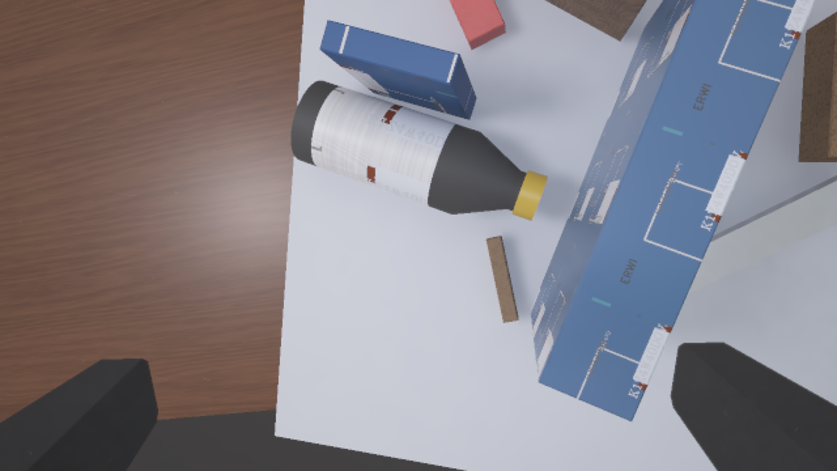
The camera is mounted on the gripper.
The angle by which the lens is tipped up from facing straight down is 11°.
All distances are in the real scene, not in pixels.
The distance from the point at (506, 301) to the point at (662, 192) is 17 cm.
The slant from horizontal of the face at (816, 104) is 90°.
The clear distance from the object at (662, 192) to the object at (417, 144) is 2 cm.
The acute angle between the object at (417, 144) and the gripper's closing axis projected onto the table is 21°.
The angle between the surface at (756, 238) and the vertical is 90°.
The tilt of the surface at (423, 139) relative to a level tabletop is 22°.
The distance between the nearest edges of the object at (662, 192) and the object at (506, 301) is 1 cm.
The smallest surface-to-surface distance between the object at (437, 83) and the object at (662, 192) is 9 cm.
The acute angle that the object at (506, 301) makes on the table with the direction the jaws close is 79°.
